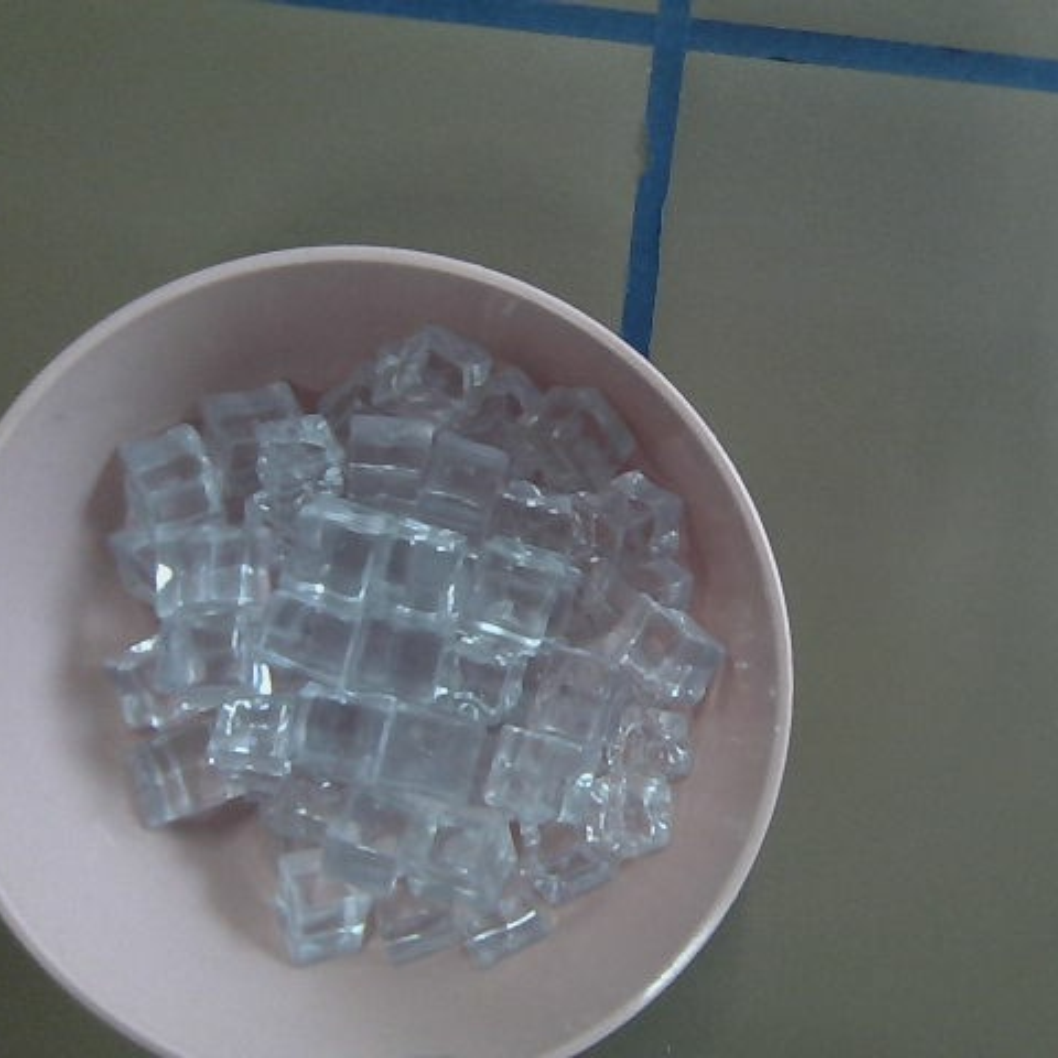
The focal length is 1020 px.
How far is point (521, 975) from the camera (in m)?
0.278
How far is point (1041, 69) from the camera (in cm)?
32.2
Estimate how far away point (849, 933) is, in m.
0.336
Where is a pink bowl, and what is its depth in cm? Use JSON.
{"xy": [153, 924], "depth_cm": 26.7}
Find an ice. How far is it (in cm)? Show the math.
Position in the image: (322, 913)
Edges: (311, 849), (335, 954)
Size in pixels = √((335 − 311)² + (954 − 849)²) = 108 px
Real size ≈ 3.0 cm
Distance = focal length × real size ÷ size in pixels = 1020 × 3.0 ÷ 108 = 28.3 cm
